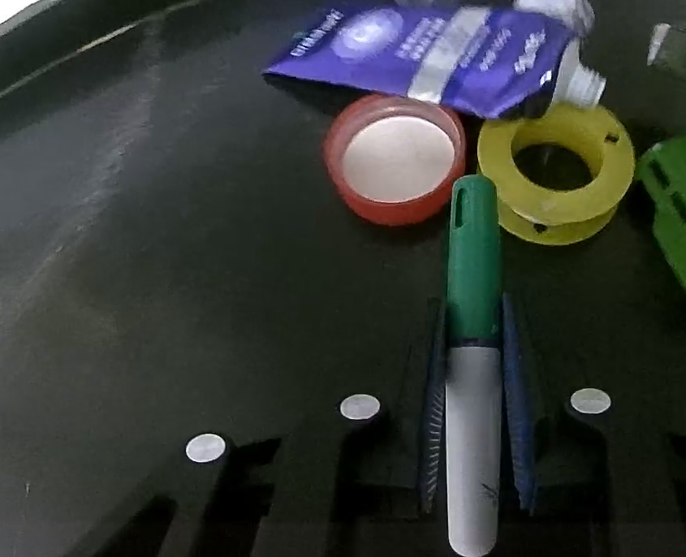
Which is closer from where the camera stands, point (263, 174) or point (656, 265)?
point (656, 265)

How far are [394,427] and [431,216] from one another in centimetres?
10.6

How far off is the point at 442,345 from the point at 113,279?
0.150m

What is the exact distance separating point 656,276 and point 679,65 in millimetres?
76

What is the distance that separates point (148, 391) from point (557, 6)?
213mm

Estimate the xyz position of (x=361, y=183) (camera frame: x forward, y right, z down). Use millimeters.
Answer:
(172, 6, -33)

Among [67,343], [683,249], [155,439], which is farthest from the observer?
[67,343]

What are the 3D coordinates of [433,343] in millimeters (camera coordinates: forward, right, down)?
(101, 18, 14)

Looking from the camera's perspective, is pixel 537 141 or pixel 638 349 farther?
pixel 537 141

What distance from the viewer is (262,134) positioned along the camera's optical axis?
0.204 m

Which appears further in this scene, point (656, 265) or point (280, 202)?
point (280, 202)

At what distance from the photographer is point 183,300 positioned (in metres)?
0.185

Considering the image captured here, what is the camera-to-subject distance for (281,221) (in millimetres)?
188

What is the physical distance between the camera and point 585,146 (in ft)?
0.527

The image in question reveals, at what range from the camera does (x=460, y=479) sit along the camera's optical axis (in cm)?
11.4

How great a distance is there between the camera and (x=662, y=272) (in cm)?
14.9

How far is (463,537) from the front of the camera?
11.6 cm

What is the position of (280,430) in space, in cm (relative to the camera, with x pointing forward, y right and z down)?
(16.1, -2.2, 5.0)

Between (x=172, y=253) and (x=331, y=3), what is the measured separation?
5.76 inches

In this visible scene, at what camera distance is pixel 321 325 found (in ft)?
0.558

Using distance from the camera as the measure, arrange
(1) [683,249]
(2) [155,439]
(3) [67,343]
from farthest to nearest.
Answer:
(3) [67,343] > (2) [155,439] > (1) [683,249]

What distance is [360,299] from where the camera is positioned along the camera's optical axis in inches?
6.72

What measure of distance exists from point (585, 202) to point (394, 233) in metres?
0.067
